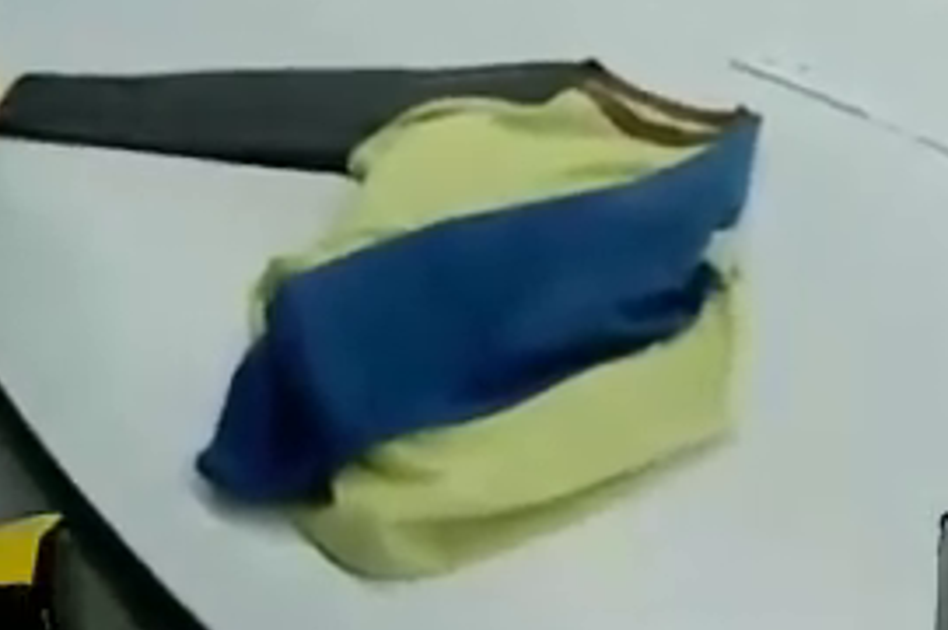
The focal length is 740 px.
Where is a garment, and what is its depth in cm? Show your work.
Position in the image: (508, 327)
Opposite edges: (275, 264), (725, 393)
Span in pixels = sqrt((725 - 275)^2 + (393 - 264)^2) = 468 px
Physical span ≈ 22.0 cm
Depth = focal length * physical span / span in pixels = 740 * 22.0 / 468 = 34.8 cm
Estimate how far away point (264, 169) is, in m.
0.448
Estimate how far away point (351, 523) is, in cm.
24.5
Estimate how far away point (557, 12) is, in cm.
68.1
